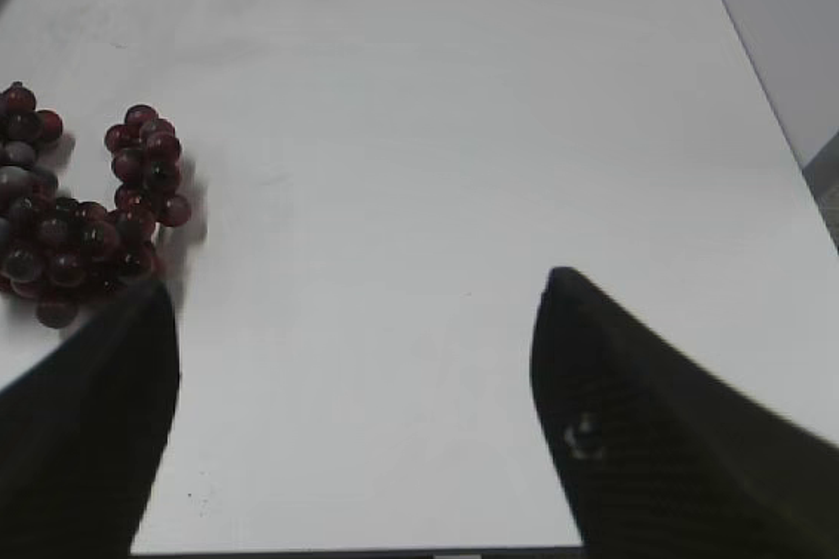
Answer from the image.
Would you say the grapes located at x=17, y=202 is left or right of the gripper? -> left
How far must you still advance to be level with the grapes located at x=17, y=202? Answer in millimeters. Roughly is fine. Number only. -> 203
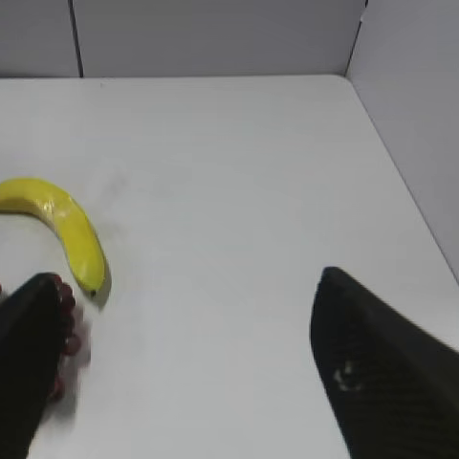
Would you say the banana located at x=58, y=227 is left or right of the gripper? -> left
How far must you still advance to be level with the banana located at x=58, y=227? Answer in millimeters. Roughly is fine. Number only. -> 332
